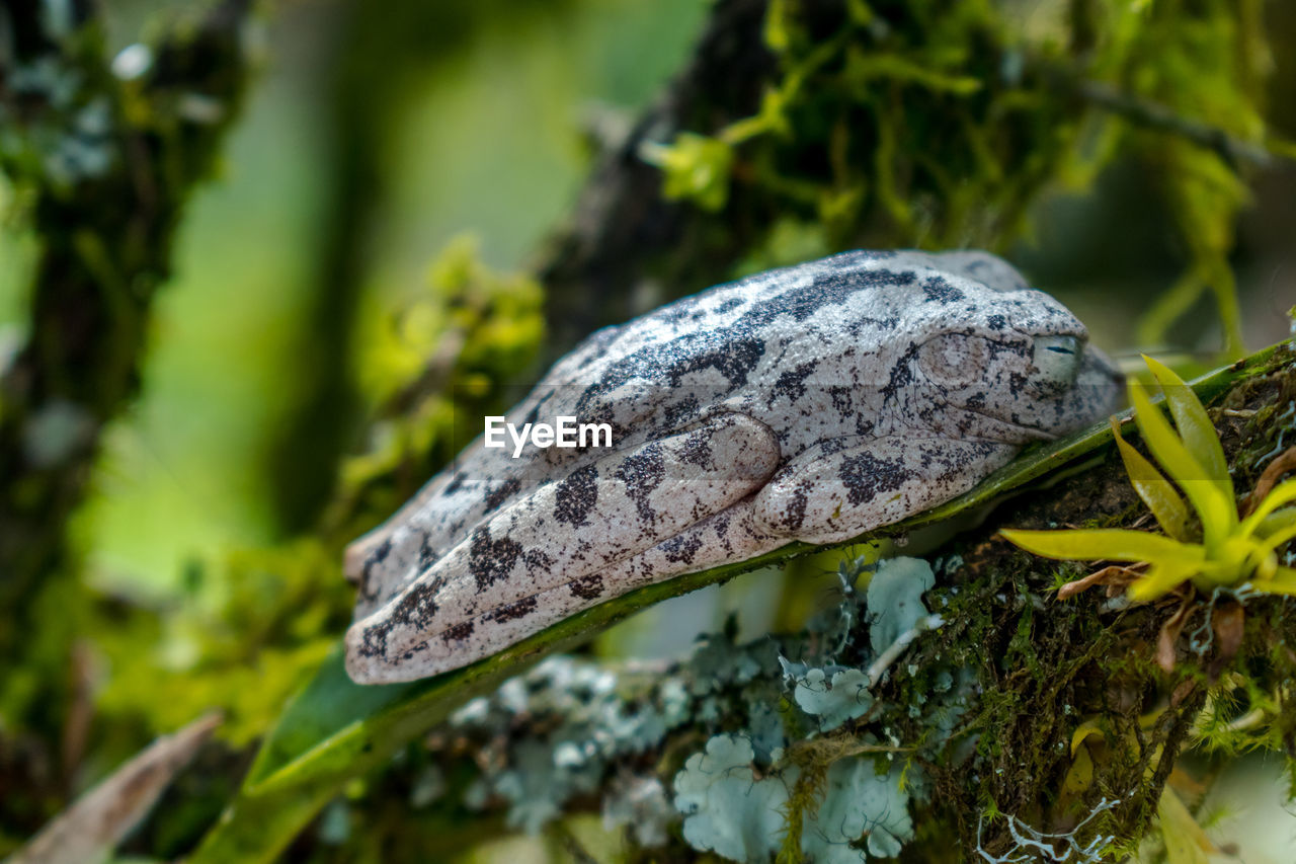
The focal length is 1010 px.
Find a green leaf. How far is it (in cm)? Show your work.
Location: (1106, 546)
Endpoints: (1002, 534), (1204, 551)
Span in the image = sqrt((1204 - 1002)^2 + (551 - 534)^2) = 203 px
True span ≈ 1.4 cm
Depth = focal length * true span / span in the image = 1010 * 1.4 / 203 = 7.0 cm
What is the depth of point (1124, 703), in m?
0.078
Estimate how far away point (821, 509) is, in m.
0.080
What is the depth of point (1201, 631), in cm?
7.1
